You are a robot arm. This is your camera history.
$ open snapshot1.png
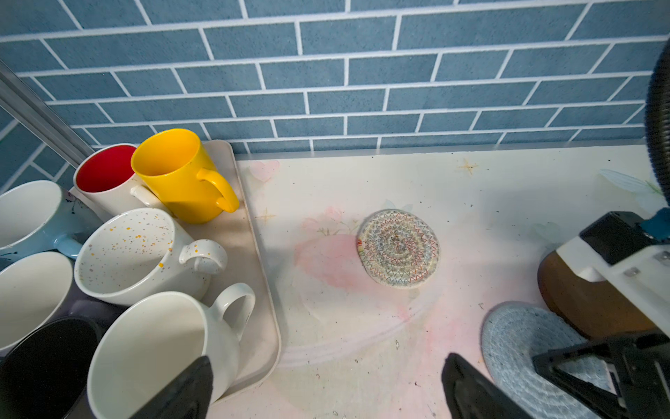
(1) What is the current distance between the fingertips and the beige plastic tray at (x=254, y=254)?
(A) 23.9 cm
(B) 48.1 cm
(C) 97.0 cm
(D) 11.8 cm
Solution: A
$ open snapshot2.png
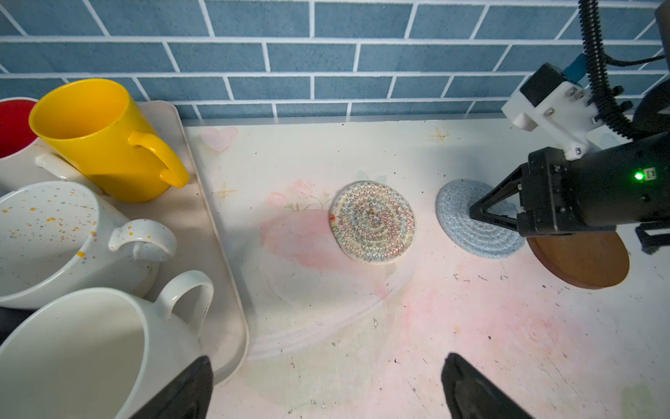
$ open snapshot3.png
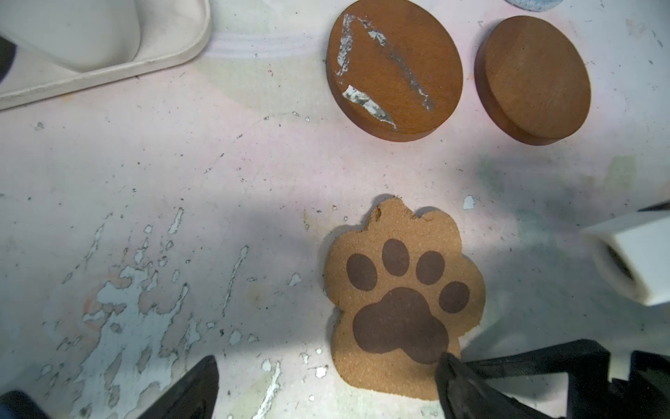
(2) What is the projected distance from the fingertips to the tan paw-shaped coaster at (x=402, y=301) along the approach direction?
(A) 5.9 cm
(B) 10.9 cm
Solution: A
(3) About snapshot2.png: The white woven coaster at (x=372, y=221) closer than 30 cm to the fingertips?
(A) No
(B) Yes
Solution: B
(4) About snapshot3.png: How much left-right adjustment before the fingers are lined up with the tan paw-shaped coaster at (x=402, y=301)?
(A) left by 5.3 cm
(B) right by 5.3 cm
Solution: B
